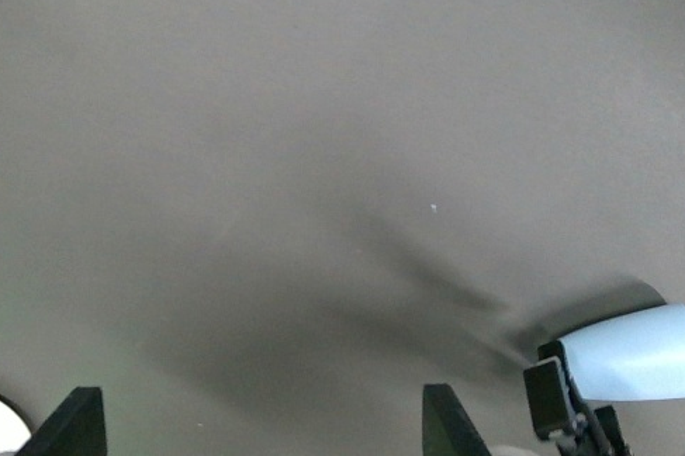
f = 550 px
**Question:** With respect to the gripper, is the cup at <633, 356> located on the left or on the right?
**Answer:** right

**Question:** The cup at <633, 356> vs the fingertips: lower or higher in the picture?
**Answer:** higher

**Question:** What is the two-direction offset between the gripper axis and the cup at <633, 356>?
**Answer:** right 29.0 cm / down 8.2 cm

